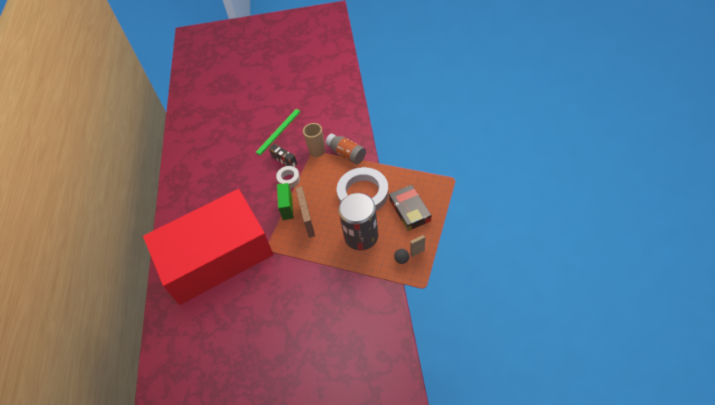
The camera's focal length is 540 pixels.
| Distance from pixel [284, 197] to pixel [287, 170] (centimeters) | 10.8 cm |
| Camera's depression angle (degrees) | 54 degrees |
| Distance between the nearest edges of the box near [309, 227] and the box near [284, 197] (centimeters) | 1.7 cm |
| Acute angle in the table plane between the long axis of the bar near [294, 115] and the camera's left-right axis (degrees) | 57 degrees |
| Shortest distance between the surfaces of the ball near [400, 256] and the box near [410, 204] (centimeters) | 5.5 cm |
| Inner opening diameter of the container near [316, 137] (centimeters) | 3.9 cm |
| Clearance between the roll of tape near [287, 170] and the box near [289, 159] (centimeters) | 0.8 cm |
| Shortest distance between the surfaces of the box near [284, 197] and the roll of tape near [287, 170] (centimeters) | 2.1 cm |
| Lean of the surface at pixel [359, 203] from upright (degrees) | 90 degrees |
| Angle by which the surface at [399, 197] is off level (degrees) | 0 degrees |
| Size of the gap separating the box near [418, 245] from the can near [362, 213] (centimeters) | 7.6 cm |
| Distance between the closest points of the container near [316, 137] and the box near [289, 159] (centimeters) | 3.7 cm |
